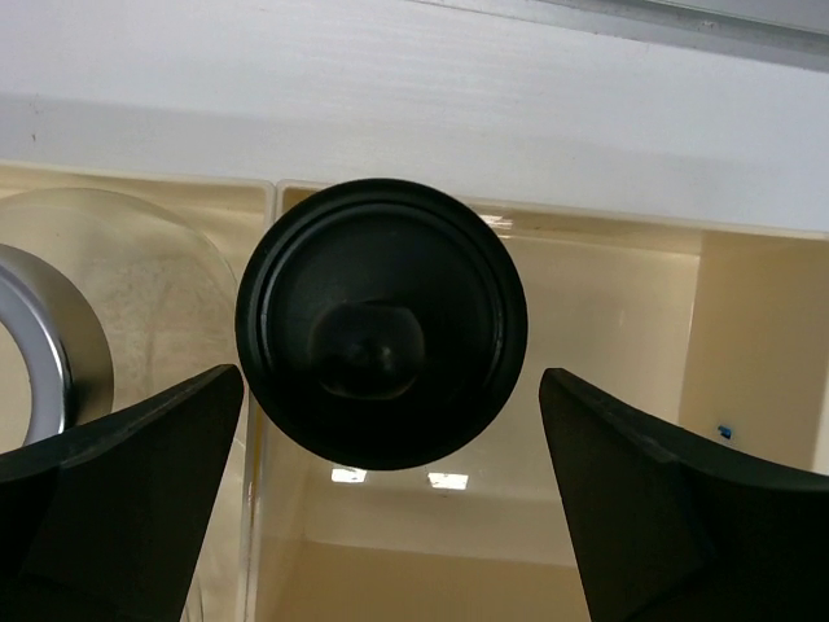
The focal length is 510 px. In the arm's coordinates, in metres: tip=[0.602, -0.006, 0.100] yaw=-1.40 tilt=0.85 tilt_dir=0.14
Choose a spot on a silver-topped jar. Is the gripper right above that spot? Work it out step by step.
Silver-topped jar: at (130, 274)
Going straight down, the gripper lands at: (390, 376)
Error right in the image ≈ -0.112 m
Error up in the image ≈ 0.034 m
Image right, in the arm's axes = (cos(yaw), sin(yaw)) = (cos(-1.40), sin(-1.40)) = (0.170, -0.985)
Image up, in the arm's axes = (-sin(yaw), cos(yaw)) = (0.985, 0.170)
Move = error right · image right + error up · image up = -0.112 · (0.170, -0.985) + 0.034 · (0.985, 0.170) = (0.014, 0.116) m
Target = tip + move = (0.602, -0.006) + (0.014, 0.116) = (0.616, 0.110) m
Length of the move = √(0.014² + 0.116²) = 0.117 m
Lined up (within 0.02 m)? 0.117 ≥ 0.02, so no
